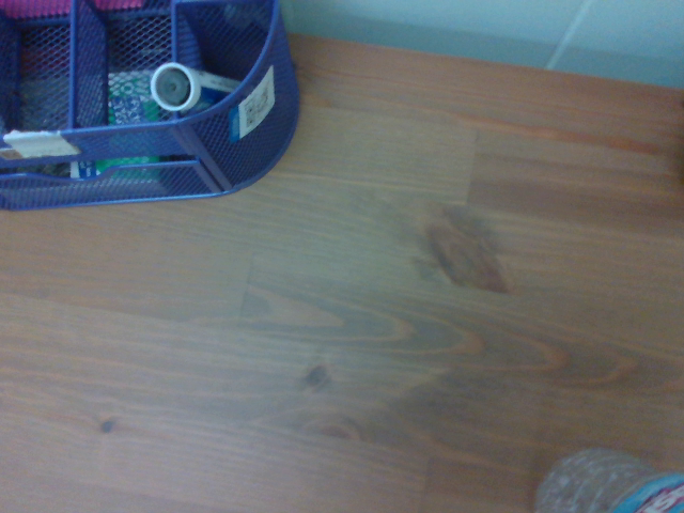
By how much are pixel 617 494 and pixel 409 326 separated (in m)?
0.136

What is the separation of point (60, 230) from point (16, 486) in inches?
5.59

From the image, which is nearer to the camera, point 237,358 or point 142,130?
point 142,130

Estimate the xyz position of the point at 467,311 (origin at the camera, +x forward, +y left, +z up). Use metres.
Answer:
(0.365, -0.070, -0.034)

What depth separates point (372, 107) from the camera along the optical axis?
0.384 metres

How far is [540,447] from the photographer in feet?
1.157

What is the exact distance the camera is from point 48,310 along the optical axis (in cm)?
36.8

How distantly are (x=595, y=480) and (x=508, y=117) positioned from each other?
0.202m

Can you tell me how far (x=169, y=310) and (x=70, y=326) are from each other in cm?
5.6

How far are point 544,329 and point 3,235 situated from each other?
0.311 m

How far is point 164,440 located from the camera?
1.167 feet

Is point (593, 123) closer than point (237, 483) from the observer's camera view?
No

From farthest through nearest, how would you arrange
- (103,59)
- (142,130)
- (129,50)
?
(129,50), (103,59), (142,130)

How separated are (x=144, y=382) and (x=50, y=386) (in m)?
0.052

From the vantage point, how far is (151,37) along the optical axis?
37.6 centimetres

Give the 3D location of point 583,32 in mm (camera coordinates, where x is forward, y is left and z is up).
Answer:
(389, -143, 130)

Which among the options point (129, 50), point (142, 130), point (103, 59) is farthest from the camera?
point (129, 50)

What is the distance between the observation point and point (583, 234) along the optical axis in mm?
370

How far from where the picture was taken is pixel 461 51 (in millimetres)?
417

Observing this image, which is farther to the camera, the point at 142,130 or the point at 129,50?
the point at 129,50

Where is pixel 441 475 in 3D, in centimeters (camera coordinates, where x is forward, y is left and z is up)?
(35.1, -5.3, -12.1)

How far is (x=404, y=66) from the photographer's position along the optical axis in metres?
0.387

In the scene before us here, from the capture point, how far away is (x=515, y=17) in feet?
1.253
